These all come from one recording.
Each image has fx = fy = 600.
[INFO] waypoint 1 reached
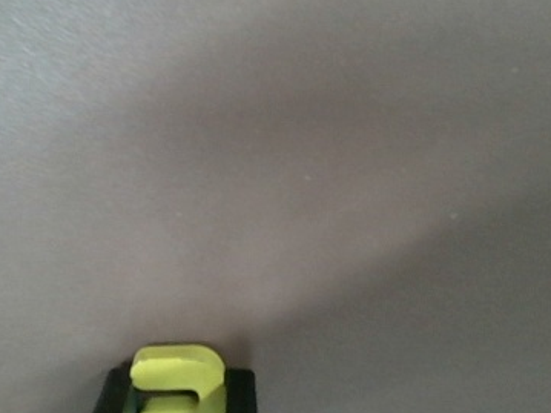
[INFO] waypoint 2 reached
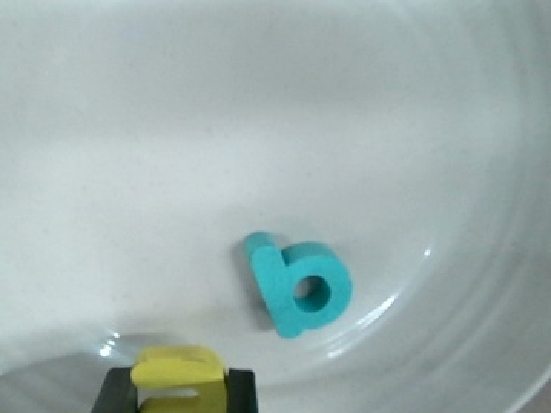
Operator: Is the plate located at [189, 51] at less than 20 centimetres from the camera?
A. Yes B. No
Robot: A.
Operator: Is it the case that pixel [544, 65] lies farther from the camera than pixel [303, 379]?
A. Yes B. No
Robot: B.
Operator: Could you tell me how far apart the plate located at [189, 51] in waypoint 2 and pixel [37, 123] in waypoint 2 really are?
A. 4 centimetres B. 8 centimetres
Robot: A.
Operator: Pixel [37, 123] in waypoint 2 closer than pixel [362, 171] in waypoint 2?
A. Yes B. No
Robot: A.
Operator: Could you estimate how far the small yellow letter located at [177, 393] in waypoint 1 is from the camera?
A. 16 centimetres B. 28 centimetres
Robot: A.
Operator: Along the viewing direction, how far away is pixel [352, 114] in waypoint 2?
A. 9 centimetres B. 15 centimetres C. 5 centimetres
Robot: B.
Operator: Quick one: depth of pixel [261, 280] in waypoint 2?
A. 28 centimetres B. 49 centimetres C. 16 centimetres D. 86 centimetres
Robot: C.
